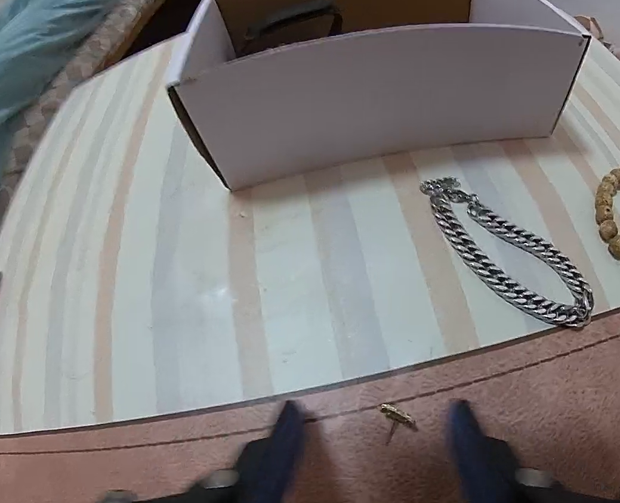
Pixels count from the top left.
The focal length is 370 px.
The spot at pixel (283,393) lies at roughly 13.0 cm from the camera.
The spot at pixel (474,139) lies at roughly 17.2 cm from the camera.
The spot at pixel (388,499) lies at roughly 10.3 cm from the camera.
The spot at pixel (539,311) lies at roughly 12.2 cm from the camera.
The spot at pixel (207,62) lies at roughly 16.7 cm from the camera.
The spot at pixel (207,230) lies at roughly 17.7 cm from the camera.
